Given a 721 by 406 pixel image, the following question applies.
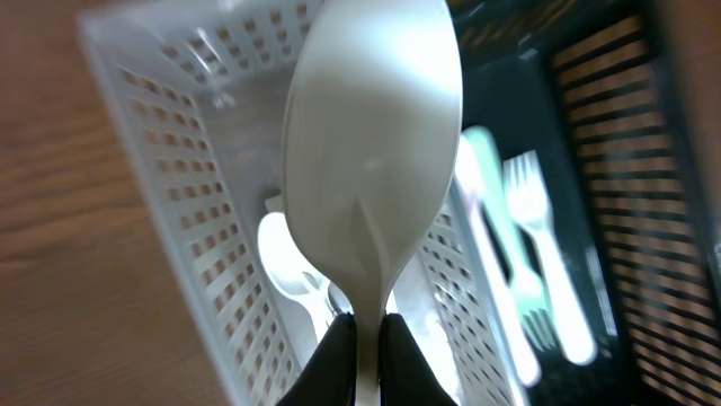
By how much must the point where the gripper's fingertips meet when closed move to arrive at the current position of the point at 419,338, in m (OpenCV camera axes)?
(0.041, 0.062, 0.164)

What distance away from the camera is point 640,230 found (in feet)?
0.725

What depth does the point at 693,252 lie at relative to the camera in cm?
19.4

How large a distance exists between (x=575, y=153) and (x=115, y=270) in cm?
31.3

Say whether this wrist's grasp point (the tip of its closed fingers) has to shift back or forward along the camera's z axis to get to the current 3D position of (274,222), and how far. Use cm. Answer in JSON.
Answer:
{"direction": "forward", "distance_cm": 13.1}

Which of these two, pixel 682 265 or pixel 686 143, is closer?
pixel 686 143

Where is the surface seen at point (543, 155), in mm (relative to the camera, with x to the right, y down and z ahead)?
(125, -34, 252)

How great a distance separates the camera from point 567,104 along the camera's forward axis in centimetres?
23.6

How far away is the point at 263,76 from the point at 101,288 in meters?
0.172

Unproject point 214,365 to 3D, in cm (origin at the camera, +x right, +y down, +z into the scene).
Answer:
(-10.1, 11.0, 24.6)

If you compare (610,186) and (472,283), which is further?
(610,186)

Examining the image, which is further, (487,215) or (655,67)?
(487,215)

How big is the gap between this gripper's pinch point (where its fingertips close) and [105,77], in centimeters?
14.0

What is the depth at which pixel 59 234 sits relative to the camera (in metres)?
0.228

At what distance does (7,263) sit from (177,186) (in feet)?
0.499

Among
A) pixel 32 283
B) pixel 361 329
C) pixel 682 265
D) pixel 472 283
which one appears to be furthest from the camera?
pixel 32 283

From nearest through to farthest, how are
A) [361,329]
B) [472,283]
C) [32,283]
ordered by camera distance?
[361,329] → [472,283] → [32,283]

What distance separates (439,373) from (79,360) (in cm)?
24.2

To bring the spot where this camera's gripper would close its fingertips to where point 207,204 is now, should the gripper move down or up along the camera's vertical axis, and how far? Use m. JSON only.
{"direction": "up", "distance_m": 0.033}

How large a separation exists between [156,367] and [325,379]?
0.780 feet

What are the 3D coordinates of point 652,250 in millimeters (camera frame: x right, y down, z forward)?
(174, 28, 217)

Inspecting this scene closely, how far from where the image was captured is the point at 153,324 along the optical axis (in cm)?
23.9

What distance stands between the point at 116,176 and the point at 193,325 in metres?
0.108

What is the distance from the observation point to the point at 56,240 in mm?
228

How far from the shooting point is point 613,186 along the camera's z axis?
0.228m

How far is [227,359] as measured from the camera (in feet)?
0.525

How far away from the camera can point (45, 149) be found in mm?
224
